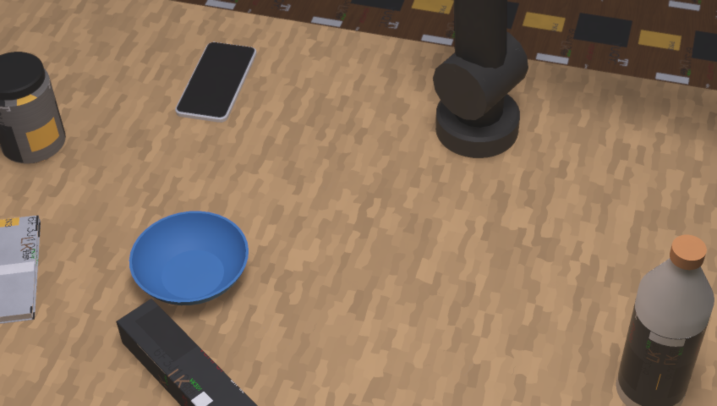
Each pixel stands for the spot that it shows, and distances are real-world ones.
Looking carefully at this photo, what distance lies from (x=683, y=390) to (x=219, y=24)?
2.657 feet

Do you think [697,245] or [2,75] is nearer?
[697,245]

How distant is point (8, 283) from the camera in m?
1.301

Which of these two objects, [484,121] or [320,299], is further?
[484,121]

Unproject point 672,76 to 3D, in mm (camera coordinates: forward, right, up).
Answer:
(2624, 698, 281)

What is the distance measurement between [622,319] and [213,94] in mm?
591

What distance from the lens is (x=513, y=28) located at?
9.030 ft

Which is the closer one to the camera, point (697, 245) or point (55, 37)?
point (697, 245)

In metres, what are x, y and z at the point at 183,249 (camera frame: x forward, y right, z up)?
(1.337, -0.198, -0.052)

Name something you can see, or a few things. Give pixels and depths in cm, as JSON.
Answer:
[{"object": "bottle", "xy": [666, 328], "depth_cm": 107.5}, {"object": "jar", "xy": [28, 110], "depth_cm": 137.8}]

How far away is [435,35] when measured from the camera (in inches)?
107.89

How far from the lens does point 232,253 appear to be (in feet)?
4.329

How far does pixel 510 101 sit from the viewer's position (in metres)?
1.448

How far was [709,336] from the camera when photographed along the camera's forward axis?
1.244 metres

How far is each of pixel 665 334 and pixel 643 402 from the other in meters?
0.113

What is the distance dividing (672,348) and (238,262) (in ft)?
1.567

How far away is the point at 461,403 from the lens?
119.5cm

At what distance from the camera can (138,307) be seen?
1.239 meters
